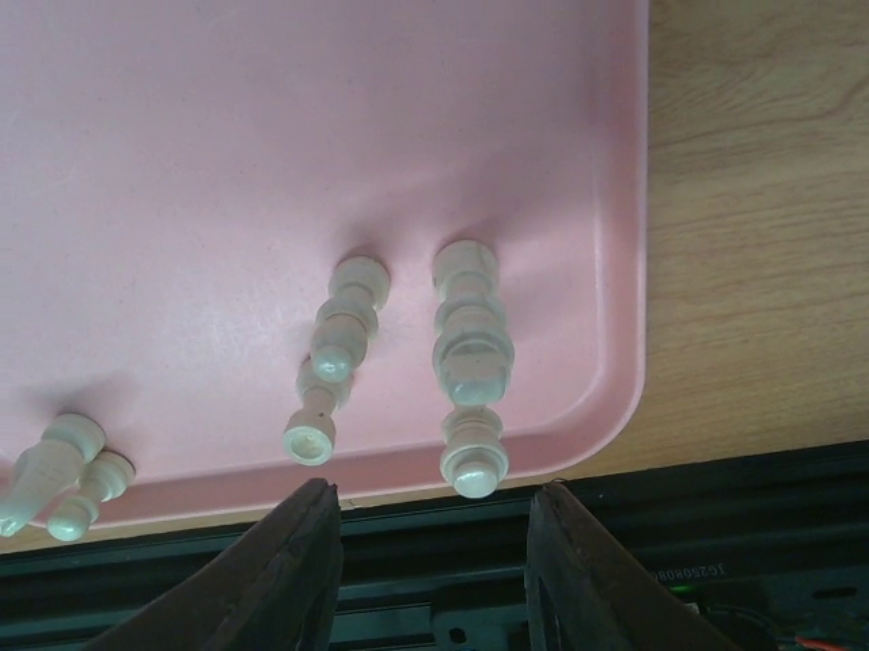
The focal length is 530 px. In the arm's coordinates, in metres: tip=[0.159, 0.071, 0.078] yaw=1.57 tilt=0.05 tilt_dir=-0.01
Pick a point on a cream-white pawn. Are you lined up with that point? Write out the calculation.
Cream-white pawn: pixel (110, 474)
Spot straight below the gripper: (443, 329)
Error right in the picture ~ -0.110 m
Error up in the picture ~ -0.051 m
Picture right, in the arm's axes = (cos(yaw), sin(yaw)) = (cos(1.57), sin(1.57)) = (0.001, 1.000)
Picture up, in the arm's axes = (-sin(yaw), cos(yaw)) = (-1.000, 0.001)
Move = error right * picture right + error up * picture up = -0.110 * (0.001, 1.000) + (-0.051) * (-1.000, 0.001) = (0.051, -0.110) m
New position = tip + move = (0.159, 0.071) + (0.051, -0.110) = (0.210, -0.039) m
Length of the move = sqrt(0.051**2 + (-0.110)**2) = 0.121 m
Lined up (within 0.02 m)? 0.121 >= 0.02, so no
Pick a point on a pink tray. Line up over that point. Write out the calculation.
Pink tray: pixel (200, 155)
Spot straight below the gripper: (443, 329)
Error right in the picture ~ -0.060 m
Error up in the picture ~ 0.050 m
Picture right, in the arm's axes = (cos(yaw), sin(yaw)) = (cos(1.57), sin(1.57)) = (0.001, 1.000)
Picture up, in the arm's axes = (-sin(yaw), cos(yaw)) = (-1.000, 0.001)
Move = error right * picture right + error up * picture up = -0.060 * (0.001, 1.000) + 0.050 * (-1.000, 0.001) = (-0.050, -0.060) m
New position = tip + move = (0.159, 0.071) + (-0.050, -0.060) = (0.109, 0.011) m
Length of the move = sqrt((-0.050)**2 + (-0.060)**2) = 0.078 m
Lined up before the move (within 0.02 m)? 0.078 >= 0.02, so no
